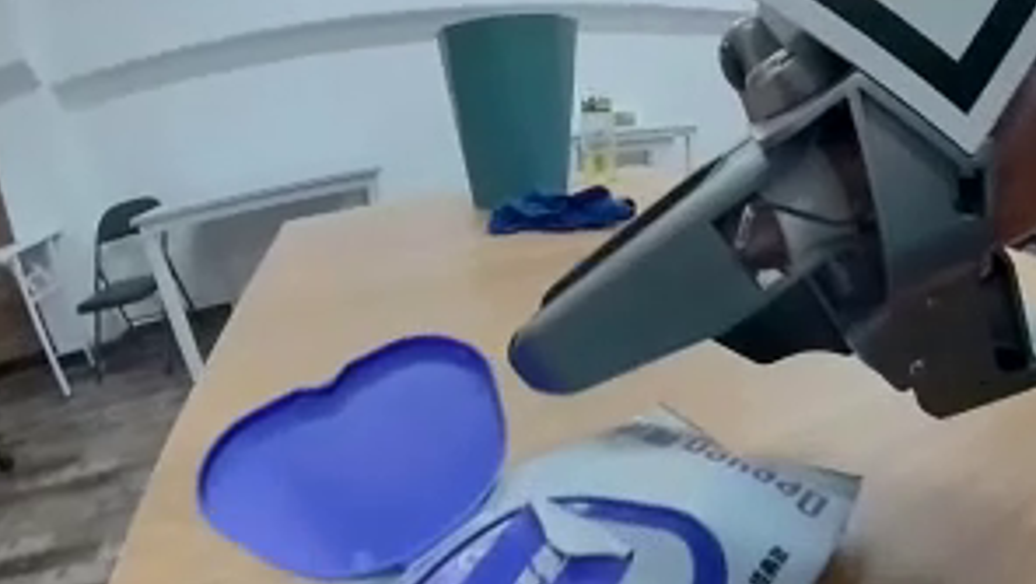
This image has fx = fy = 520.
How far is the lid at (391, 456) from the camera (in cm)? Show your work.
Real size ≈ 9.4 cm
Opposite edges: (229, 538), (499, 403)
Apparent size = √((499 - 229)² + (538 - 403)²) = 302 px
Distance = focal length × real size / apparent size = 520 × 9.4 / 302 = 16.2 cm
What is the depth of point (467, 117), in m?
0.757
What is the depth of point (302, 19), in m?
2.228
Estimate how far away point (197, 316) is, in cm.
266.9
